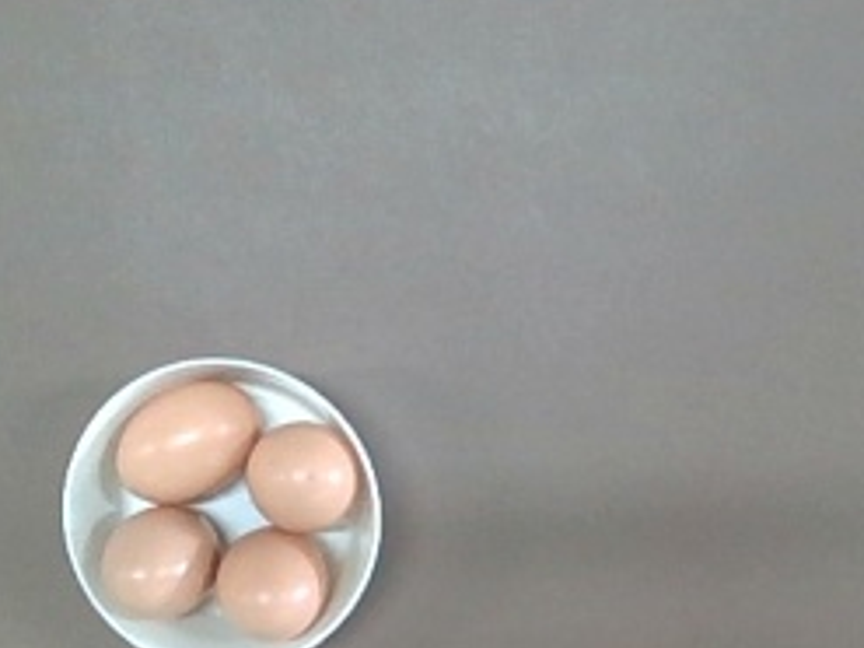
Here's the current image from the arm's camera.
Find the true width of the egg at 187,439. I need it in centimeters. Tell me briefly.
Maybe 5.7 centimetres.
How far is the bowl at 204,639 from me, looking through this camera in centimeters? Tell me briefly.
Somewhere near 52.2 centimetres.
